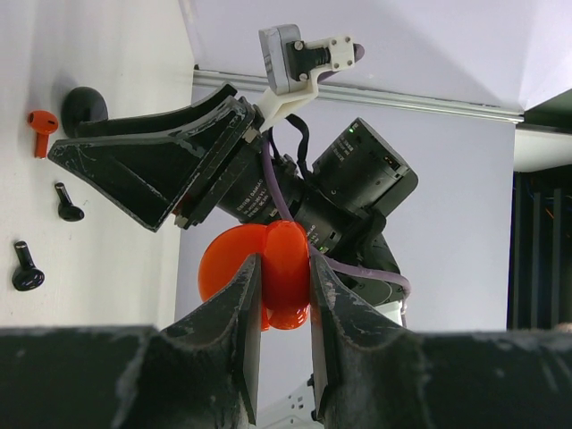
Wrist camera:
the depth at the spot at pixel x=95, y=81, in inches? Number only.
12.4
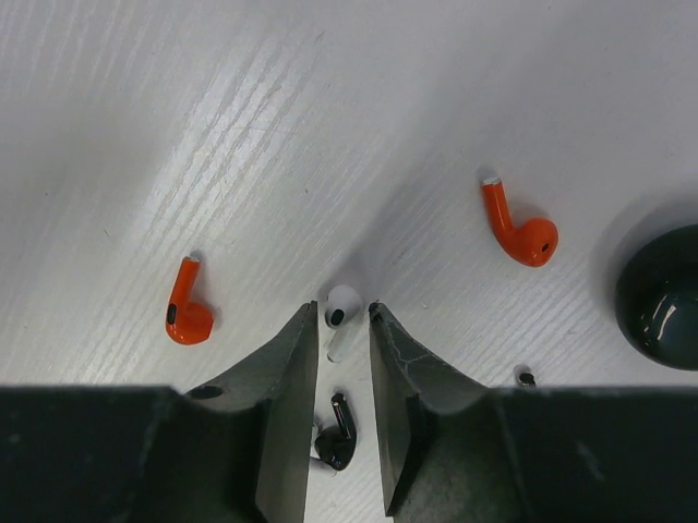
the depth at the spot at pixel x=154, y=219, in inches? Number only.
5.8
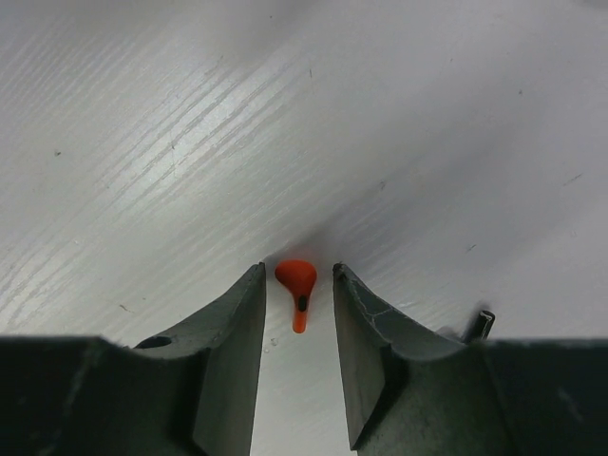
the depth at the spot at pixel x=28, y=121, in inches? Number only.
5.6
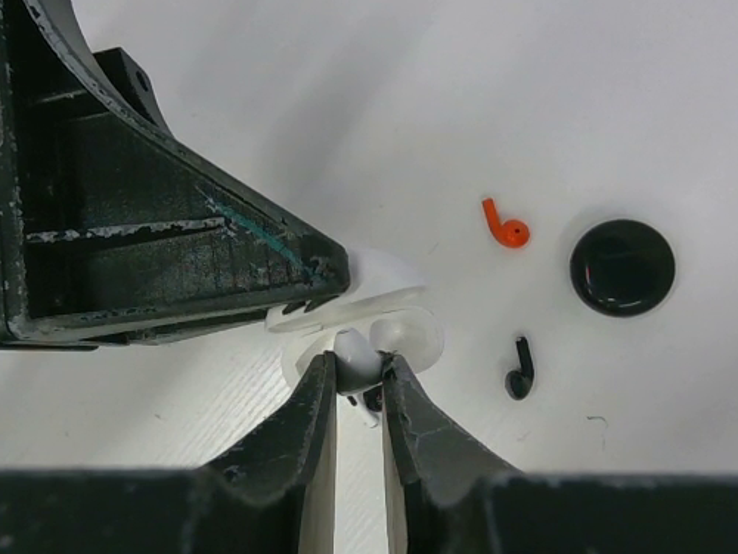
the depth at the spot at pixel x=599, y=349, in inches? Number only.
11.6
